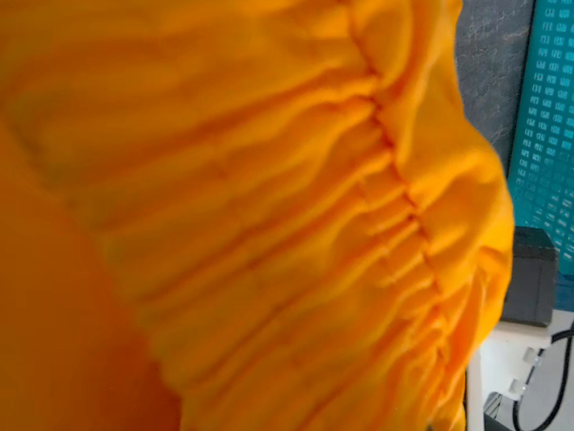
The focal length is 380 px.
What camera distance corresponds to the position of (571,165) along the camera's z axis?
305 mm

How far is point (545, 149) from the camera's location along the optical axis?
12.81 inches

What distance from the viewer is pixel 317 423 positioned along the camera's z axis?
6.1 cm

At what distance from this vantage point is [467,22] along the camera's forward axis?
259mm

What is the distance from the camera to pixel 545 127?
12.59 inches

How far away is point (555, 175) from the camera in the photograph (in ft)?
1.056

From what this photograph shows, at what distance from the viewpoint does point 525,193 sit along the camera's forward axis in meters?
0.360

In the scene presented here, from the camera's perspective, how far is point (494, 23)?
0.918ft
